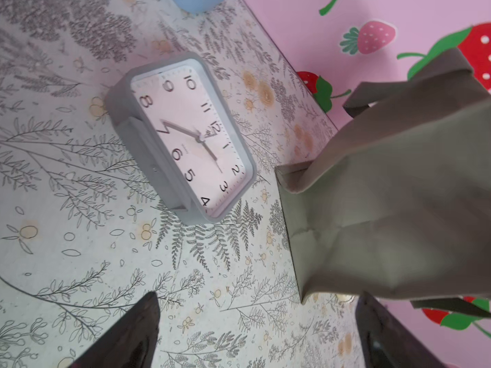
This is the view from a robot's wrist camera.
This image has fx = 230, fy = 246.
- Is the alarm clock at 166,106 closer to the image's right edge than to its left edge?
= no
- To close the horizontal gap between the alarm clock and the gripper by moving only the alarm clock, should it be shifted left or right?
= right
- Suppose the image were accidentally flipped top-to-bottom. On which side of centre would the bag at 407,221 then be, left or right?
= right
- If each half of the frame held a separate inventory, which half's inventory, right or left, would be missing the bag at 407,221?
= left
